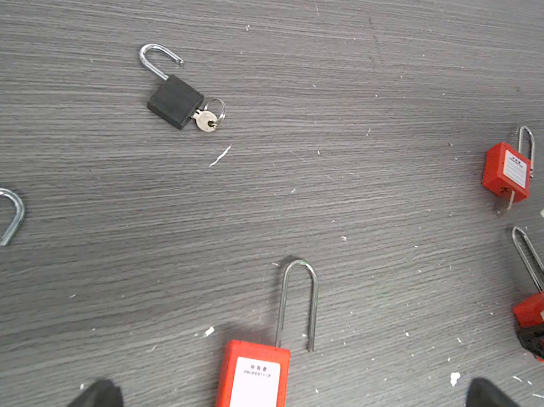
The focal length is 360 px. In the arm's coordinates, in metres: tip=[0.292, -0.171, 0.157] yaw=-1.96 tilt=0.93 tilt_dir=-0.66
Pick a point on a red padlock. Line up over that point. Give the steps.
Red padlock: at (254, 375)
Where the gripper would land: (202, 384)
Error right in the image ≈ 0.027 m
Error up in the image ≈ 0.005 m
Image right, in the arm's axes = (cos(yaw), sin(yaw)) = (cos(-1.96), sin(-1.96)) = (-0.379, -0.925)
Image up, in the arm's axes = (-sin(yaw), cos(yaw)) = (0.925, -0.379)
Move = error right * image right + error up * image up = 0.027 * (-0.379, -0.925) + 0.005 * (0.925, -0.379) = (-0.006, -0.027) m
Goal = tip + move = (0.292, -0.171) + (-0.006, -0.027) = (0.286, -0.198) m
Distance to move = sqrt((-0.006)^2 + (-0.027)^2) = 0.028 m
Already lined up (within 0.02 m)? 0.028 >= 0.02, so no
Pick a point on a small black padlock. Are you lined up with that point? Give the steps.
Small black padlock: at (179, 104)
Where the gripper would land: (202, 384)
Error right in the image ≈ -0.034 m
Error up in the image ≈ 0.173 m
Image right, in the arm's axes = (cos(yaw), sin(yaw)) = (cos(-1.96), sin(-1.96)) = (-0.379, -0.925)
Image up, in the arm's axes = (-sin(yaw), cos(yaw)) = (0.925, -0.379)
Move = error right * image right + error up * image up = -0.034 * (-0.379, -0.925) + 0.173 * (0.925, -0.379) = (0.173, -0.034) m
Goal = tip + move = (0.292, -0.171) + (0.173, -0.034) = (0.465, -0.205) m
Distance to move = sqrt(0.173^2 + (-0.034)^2) = 0.176 m
Lined up (within 0.02 m)? 0.176 >= 0.02, so no
